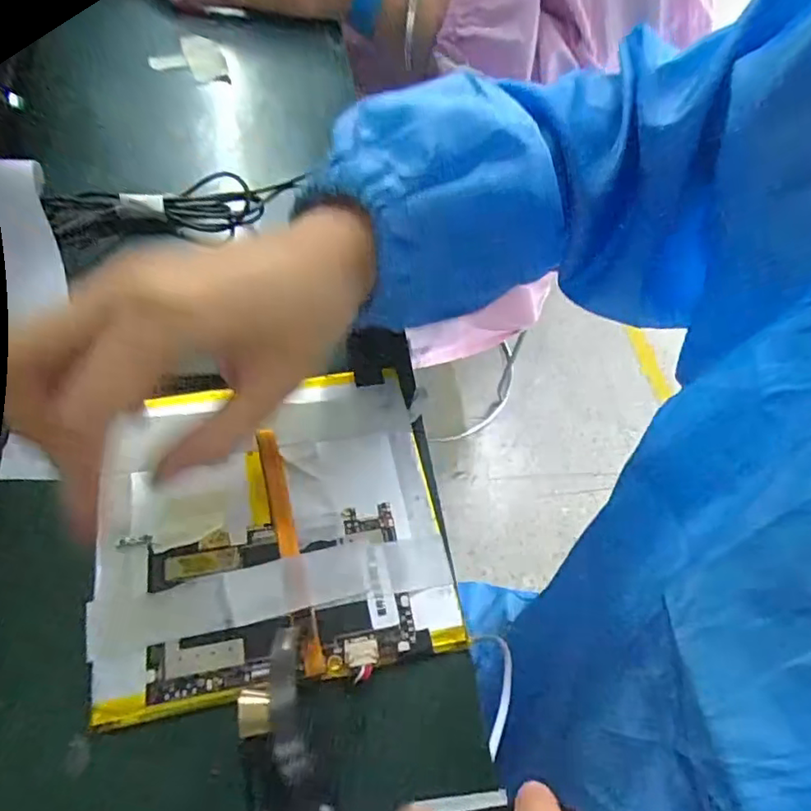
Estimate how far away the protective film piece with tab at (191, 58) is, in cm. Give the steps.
Edge pixels: (148, 58), (231, 82)
Real size ≈ 5.8 cm
Size in the image = √((231 − 148)² + (82 − 58)²) = 86 px
Focal length ≈ 590 px
Depth = focal length × real size ÷ size in the image = 590 × 5.8 ÷ 86 = 39.8 cm
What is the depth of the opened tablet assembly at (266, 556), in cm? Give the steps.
Edge pixels: (84, 641), (451, 563)
Real size ≈ 14.6 cm
Size in the image = √((451 − 84)² + (641 − 563)²) = 375 px
Depth = focal length × real size ÷ size in the image = 590 × 14.6 ÷ 375 = 23.0 cm
